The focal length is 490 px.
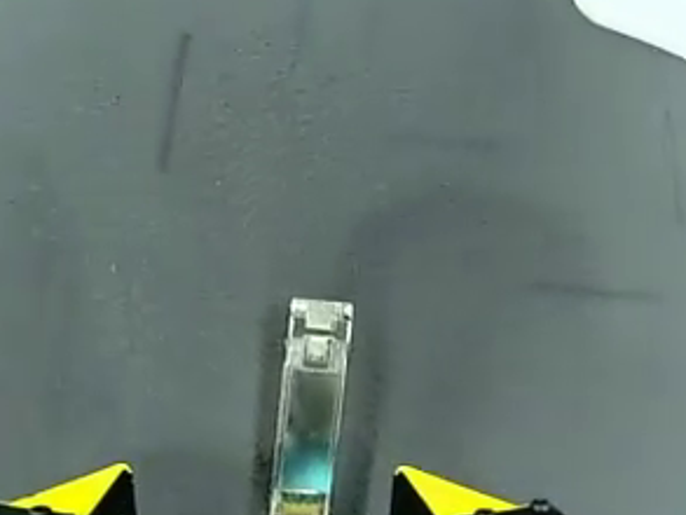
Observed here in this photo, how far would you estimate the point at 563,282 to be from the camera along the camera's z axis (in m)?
0.133

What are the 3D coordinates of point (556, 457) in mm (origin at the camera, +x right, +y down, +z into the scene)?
(64, 56, 126)

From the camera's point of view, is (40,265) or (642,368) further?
(642,368)

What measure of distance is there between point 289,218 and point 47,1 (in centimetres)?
10.8

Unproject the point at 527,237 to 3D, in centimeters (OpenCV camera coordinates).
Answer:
(5.2, -0.6, 13.2)

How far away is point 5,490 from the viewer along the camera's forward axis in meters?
0.103

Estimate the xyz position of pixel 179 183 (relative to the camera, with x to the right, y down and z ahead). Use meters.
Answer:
(-0.042, -0.019, 0.121)

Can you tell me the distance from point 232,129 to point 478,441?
4.16 inches

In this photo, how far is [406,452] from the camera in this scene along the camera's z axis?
0.394ft

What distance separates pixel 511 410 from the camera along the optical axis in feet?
0.412

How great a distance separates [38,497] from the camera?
7.5 centimetres

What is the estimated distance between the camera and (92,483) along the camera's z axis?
8.5 centimetres

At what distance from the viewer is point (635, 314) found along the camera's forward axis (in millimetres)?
135

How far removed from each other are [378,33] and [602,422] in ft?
0.436

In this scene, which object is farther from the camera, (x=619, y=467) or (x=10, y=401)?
(x=619, y=467)

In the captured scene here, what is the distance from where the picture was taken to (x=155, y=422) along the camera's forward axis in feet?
0.368

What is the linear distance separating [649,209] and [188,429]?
15.6cm

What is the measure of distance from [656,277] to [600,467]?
0.062m

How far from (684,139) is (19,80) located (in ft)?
0.740

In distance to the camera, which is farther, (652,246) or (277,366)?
(652,246)

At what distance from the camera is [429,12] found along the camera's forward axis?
0.453 ft
